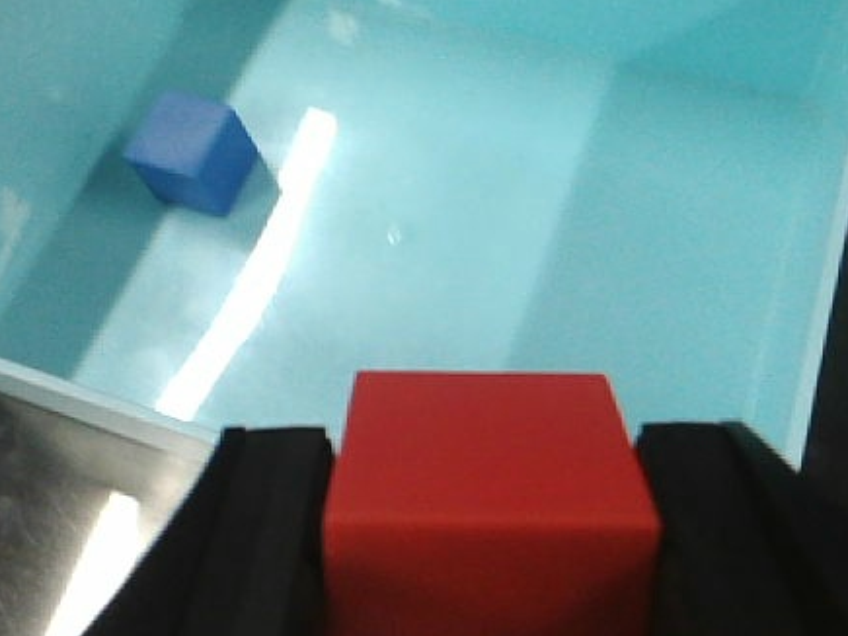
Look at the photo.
Operator: If every pixel's y were replaced by height minus y, which side would the small blue cube located at (192, 149) land on, left or right?
Robot: left
Operator: For someone facing the lens head-on, which arm, right or left, could reach the small blue cube located at (192, 149) without crossing their body?
Robot: right
Operator: Would a line sliding down from the top of the photo reach the small blue cube located at (192, 149) before the red cube located at (490, 516)?
Robot: yes
Operator: If a depth cutoff kept only the closer of the red cube located at (490, 516) and the small blue cube located at (192, 149), would the red cube located at (490, 516) be kept?
Robot: yes
